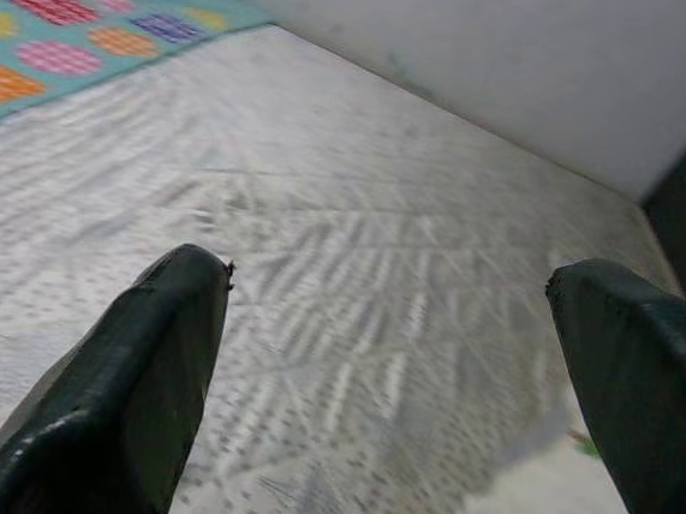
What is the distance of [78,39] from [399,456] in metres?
0.990

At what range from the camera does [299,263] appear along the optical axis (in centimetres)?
71.7

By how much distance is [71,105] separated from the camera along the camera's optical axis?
2.685 ft

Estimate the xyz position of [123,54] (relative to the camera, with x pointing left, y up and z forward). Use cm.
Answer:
(44.8, 41.3, 100.6)

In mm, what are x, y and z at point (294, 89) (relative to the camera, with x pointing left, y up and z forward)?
(114, 397, 1165)

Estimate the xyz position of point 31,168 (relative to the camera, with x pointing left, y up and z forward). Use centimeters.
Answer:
(42.5, 12.1, 67.7)

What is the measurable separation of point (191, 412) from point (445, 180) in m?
1.058

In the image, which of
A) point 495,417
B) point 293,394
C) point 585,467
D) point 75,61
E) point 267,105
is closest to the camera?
point 585,467

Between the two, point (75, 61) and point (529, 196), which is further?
point (529, 196)

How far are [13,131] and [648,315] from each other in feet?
2.817

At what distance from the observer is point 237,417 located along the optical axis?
506 mm

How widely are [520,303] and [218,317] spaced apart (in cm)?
82.5

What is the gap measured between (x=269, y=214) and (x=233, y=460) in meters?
0.402

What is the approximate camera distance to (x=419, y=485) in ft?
1.710

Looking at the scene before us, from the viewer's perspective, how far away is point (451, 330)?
725 mm

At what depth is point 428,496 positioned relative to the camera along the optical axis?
20.31 inches

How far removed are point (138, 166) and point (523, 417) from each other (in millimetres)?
664

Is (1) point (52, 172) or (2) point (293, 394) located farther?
(1) point (52, 172)

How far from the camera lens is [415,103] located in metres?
1.389

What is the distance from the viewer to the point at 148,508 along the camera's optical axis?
68 millimetres

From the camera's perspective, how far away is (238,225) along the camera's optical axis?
73.3cm

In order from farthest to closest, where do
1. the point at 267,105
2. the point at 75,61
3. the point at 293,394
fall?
the point at 267,105 → the point at 75,61 → the point at 293,394

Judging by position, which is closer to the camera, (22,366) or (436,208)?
(22,366)
